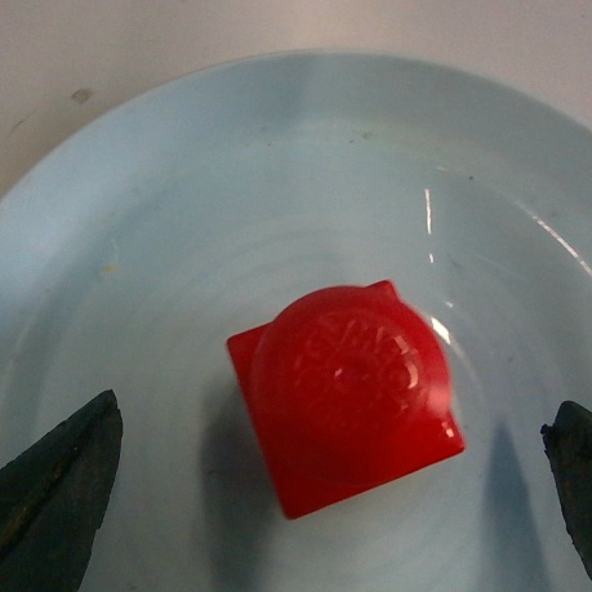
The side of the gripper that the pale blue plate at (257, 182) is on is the left.
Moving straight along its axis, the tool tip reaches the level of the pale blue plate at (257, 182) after 60 millimeters.
